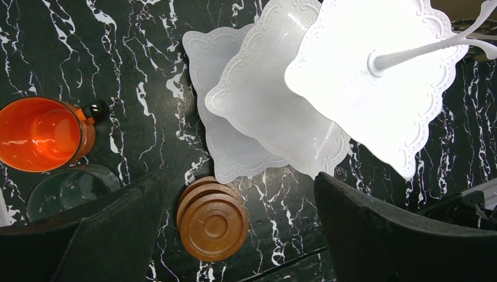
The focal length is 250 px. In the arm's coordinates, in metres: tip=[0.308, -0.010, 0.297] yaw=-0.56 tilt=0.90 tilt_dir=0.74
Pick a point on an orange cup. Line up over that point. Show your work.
Orange cup: pixel (47, 128)
Where the gripper would land: (185, 150)
Error right in the picture ≈ -0.189 m
Error up in the picture ≈ 0.032 m
Picture right, in the arm's axes = (cos(yaw), sin(yaw)) = (cos(-0.56), sin(-0.56)) = (0.847, -0.531)
Picture up, in the arm's axes = (-sin(yaw), cos(yaw)) = (0.531, 0.847)
Move = error right × picture right + error up × picture up = -0.189 × (0.847, -0.531) + 0.032 × (0.531, 0.847) = (-0.143, 0.127) m
New position = tip + move = (0.308, -0.010) + (-0.143, 0.127) = (0.165, 0.117) m
Length of the move = √((-0.143)² + 0.127²) = 0.191 m
Lined up before the move (within 0.02 m)? 0.191 ≥ 0.02, so no
